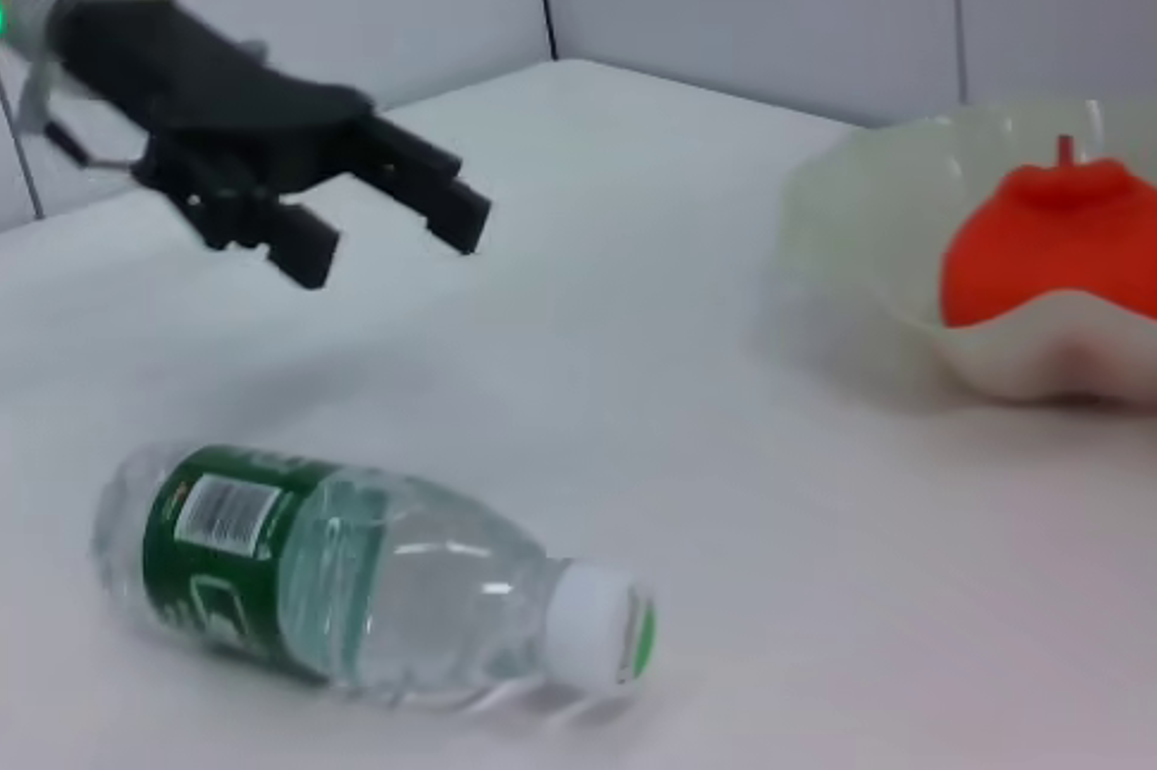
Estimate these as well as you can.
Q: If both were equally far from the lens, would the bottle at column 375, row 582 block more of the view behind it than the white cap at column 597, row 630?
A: Yes.
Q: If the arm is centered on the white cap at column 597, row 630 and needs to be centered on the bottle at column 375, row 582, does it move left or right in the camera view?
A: Left.
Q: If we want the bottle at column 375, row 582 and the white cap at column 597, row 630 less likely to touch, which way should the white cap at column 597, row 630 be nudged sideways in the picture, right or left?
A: Right.
